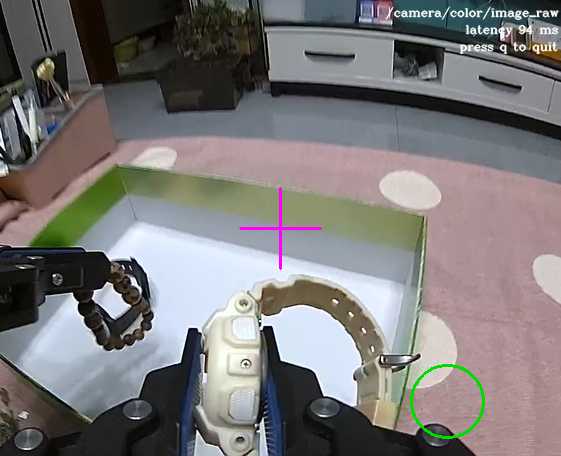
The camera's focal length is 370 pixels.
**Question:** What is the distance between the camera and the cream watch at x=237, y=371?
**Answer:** ~4.0 inches

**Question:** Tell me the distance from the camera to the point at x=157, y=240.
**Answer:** ~13.3 inches

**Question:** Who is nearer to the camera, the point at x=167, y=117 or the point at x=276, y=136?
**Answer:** the point at x=276, y=136

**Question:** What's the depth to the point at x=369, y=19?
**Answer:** ~58.6 inches

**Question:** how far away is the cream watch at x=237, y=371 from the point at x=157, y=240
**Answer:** ~10.3 inches

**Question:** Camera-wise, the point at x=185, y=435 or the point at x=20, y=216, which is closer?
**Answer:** the point at x=185, y=435

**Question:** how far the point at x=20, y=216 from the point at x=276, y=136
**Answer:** ~46.9 inches

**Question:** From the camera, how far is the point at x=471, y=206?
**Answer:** ~14.5 inches

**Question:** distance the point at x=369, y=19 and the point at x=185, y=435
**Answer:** ~71.1 inches

